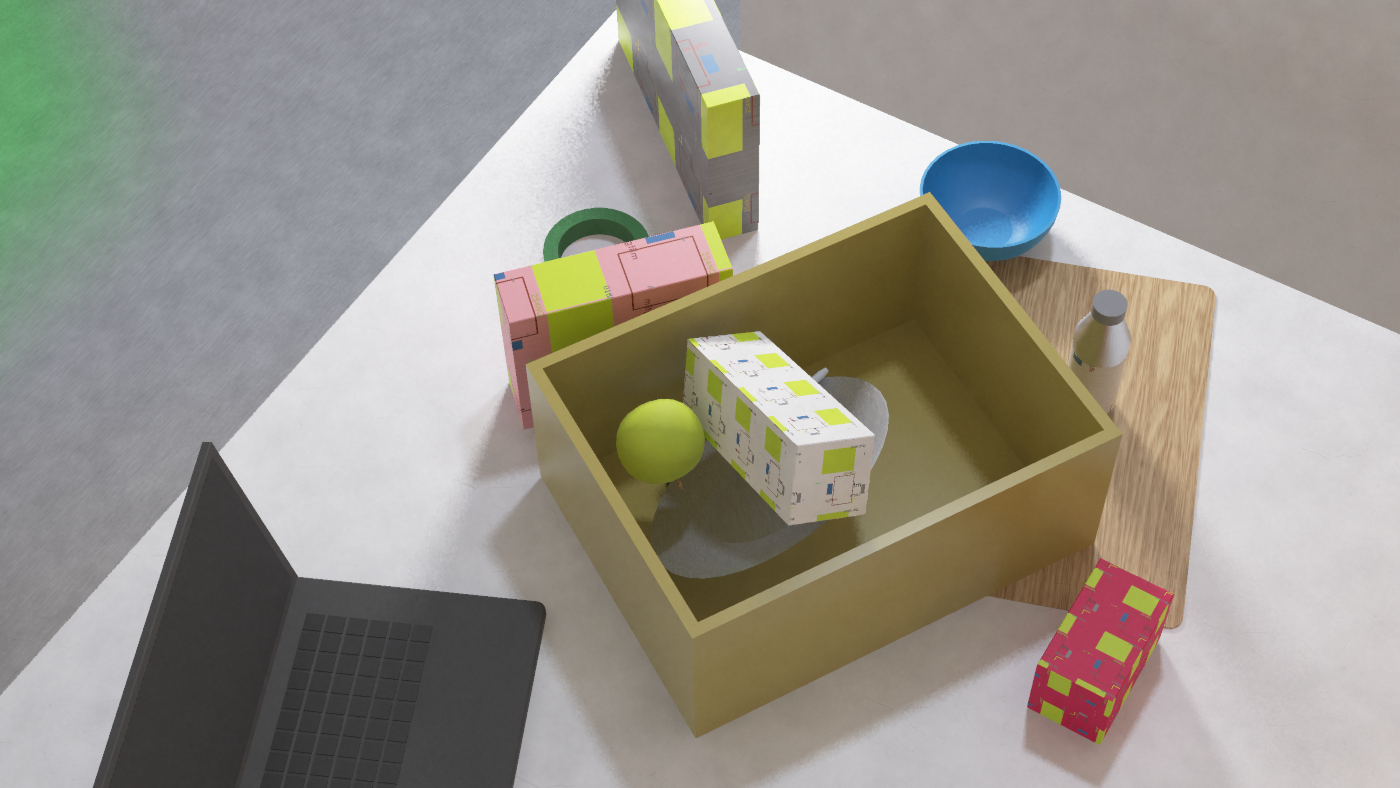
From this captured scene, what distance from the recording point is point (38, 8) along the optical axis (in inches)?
143.22

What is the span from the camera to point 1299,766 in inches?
69.20

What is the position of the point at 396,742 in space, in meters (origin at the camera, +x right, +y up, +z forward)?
(-0.252, -0.290, 1.769)

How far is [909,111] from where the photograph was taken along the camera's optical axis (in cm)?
258.4

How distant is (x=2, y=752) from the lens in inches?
70.15

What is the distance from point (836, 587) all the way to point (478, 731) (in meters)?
0.329

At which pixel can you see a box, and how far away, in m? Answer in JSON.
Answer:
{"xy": [1099, 651], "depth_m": 1.735}

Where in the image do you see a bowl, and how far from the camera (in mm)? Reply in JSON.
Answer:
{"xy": [995, 196], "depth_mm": 2112}

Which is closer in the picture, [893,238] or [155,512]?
[893,238]

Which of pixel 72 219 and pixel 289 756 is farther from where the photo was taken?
pixel 72 219

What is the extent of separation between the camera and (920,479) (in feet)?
6.307

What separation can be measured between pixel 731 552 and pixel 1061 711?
0.303 metres

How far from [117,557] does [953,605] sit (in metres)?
1.555

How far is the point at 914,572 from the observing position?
1747mm

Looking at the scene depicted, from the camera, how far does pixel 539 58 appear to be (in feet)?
11.651

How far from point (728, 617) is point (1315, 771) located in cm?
51.5

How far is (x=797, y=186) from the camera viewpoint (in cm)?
213.6

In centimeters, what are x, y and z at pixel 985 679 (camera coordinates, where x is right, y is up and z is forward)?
(24.3, -24.3, 180.9)

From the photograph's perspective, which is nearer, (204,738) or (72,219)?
(204,738)
